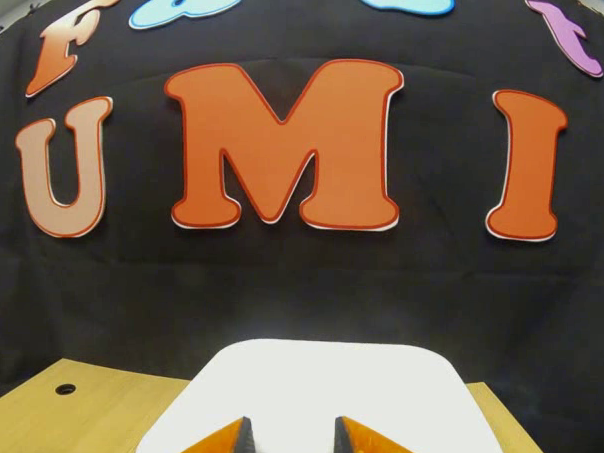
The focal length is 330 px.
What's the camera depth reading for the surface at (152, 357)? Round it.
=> About 58 cm from the camera.
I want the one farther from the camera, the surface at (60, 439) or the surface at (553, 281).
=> The surface at (553, 281) lies farther out.
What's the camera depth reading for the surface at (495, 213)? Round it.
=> Roughly 44 cm.
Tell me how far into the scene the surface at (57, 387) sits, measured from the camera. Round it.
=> Estimated at 48 cm.
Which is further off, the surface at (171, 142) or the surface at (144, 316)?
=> the surface at (144, 316)
